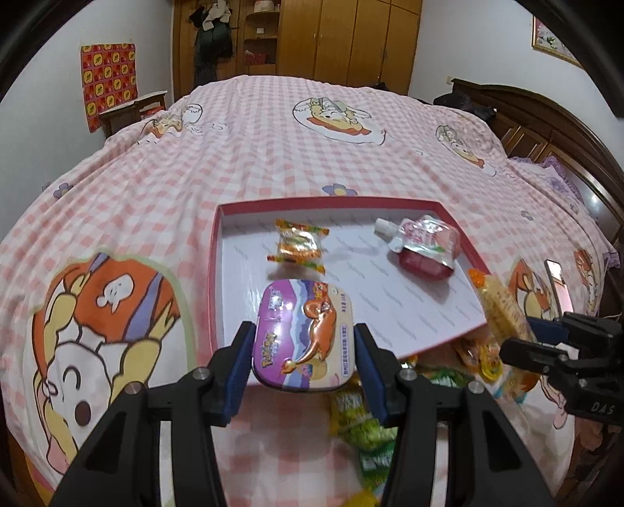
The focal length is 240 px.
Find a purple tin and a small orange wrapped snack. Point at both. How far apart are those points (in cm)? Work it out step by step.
Purple tin: at (303, 330), depth: about 10.8 cm
Small orange wrapped snack: at (298, 244), depth: about 21.1 cm
Difference in the image plane: about 5.0 cm
Depth difference = 21.1 - 10.8 = 10.3 cm
Straight-line distance = sqrt(difference in the image plane^2 + depth difference^2) = sqrt(5.0^2 + 10.3^2) = 11.4 cm
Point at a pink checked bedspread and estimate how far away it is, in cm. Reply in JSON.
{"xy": [272, 155], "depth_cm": 38.8}
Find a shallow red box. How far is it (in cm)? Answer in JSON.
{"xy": [213, 273], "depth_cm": 18.3}
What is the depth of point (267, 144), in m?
0.422
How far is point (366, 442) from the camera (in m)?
0.121
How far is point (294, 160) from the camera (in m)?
0.385
